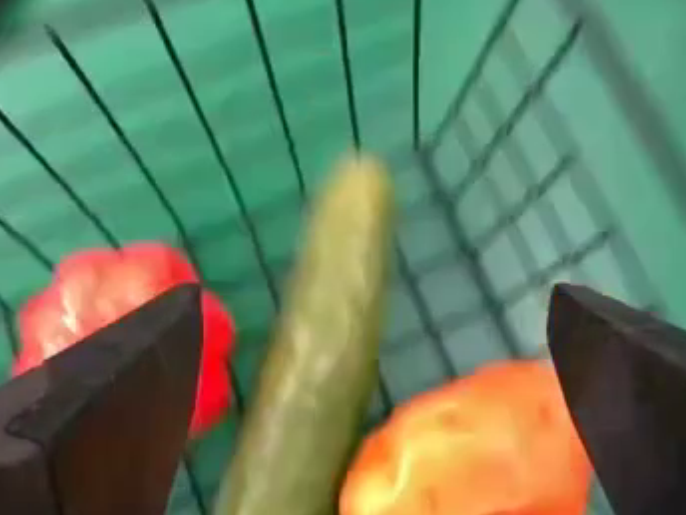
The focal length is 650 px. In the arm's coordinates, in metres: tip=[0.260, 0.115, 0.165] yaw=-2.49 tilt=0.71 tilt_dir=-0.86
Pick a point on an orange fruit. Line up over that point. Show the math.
Orange fruit: pixel (463, 462)
Going straight down, the gripper lands at: (369, 380)
Gap right in the image ≈ 0.029 m
Gap up in the image ≈ -0.027 m
Image right, in the arm's axes = (cos(yaw), sin(yaw)) = (cos(-2.49), sin(-2.49)) = (-0.795, -0.606)
Image up, in the arm's axes = (-sin(yaw), cos(yaw)) = (0.606, -0.795)
Move = gap right × image right + gap up × image up = 0.029 × (-0.795, -0.606) + (-0.027) × (0.606, -0.795) = (-0.039, 0.004) m
Target = tip + move = (0.260, 0.115) + (-0.039, 0.004) = (0.221, 0.119) m
Distance to move = √((-0.039)² + 0.004²) = 0.039 m
Lined up before the move (within 0.02 m)? 0.039 ≥ 0.02, so no
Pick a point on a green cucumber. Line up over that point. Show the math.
Green cucumber: pixel (320, 330)
Going straight down, the gripper lands at: (369, 380)
Gap right in the image ≈ -0.017 m
Gap up in the image ≈ 0.017 m
Image right, in the arm's axes = (cos(yaw), sin(yaw)) = (cos(-2.49), sin(-2.49)) = (-0.795, -0.606)
Image up, in the arm's axes = (-sin(yaw), cos(yaw)) = (0.606, -0.795)
Move = gap right × image right + gap up × image up = -0.017 × (-0.795, -0.606) + 0.017 × (0.606, -0.795) = (0.024, -0.003) m
Target = tip + move = (0.260, 0.115) + (0.024, -0.003) = (0.284, 0.112) m
Distance to move = √(0.024² + (-0.003)²) = 0.024 m
Lined up before the move (within 0.02 m)? 0.024 ≥ 0.02, so no
